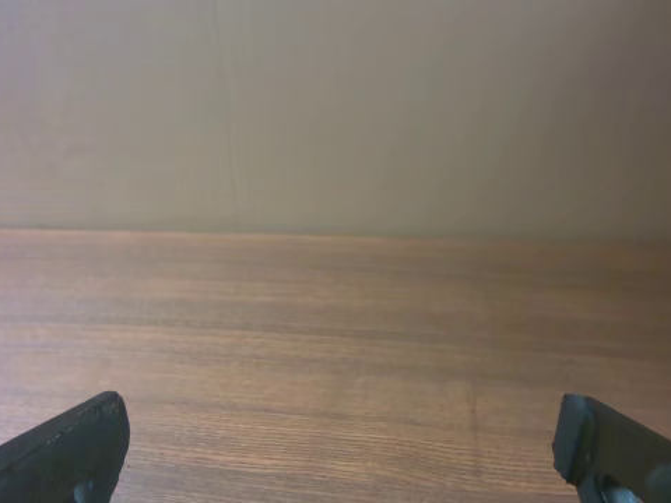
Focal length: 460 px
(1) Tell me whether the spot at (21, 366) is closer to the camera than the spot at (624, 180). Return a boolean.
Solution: True
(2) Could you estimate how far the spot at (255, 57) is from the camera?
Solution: 56.5 cm
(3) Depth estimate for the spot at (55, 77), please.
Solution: 60.7 cm
